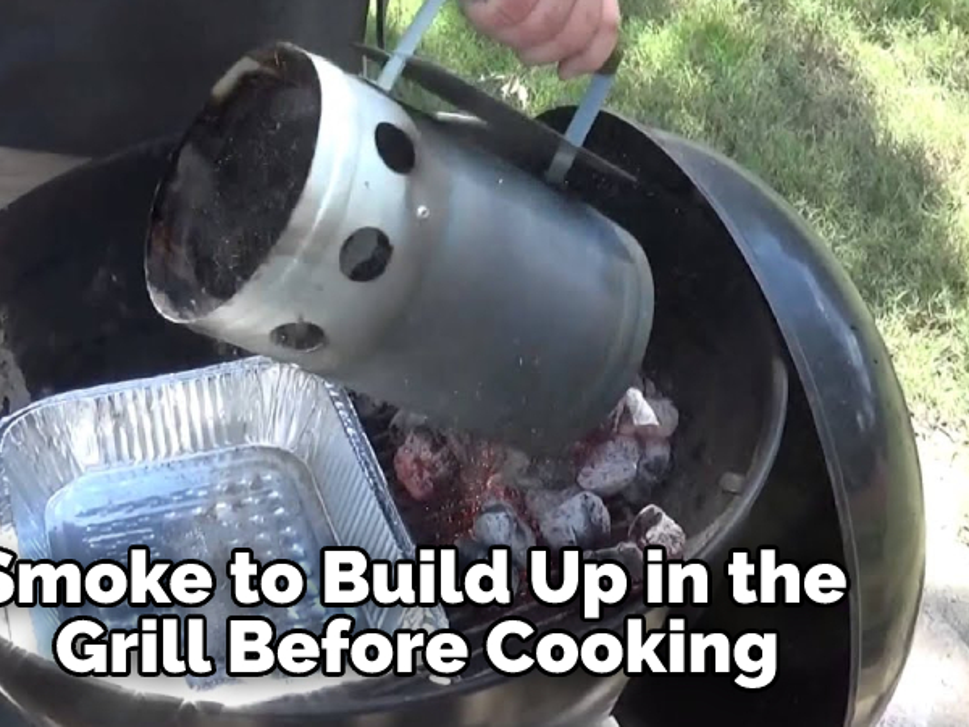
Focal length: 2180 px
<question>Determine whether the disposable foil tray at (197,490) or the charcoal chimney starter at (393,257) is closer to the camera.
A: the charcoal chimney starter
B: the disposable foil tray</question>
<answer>A</answer>
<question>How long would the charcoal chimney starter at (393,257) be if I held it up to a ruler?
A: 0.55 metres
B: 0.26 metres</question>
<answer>B</answer>
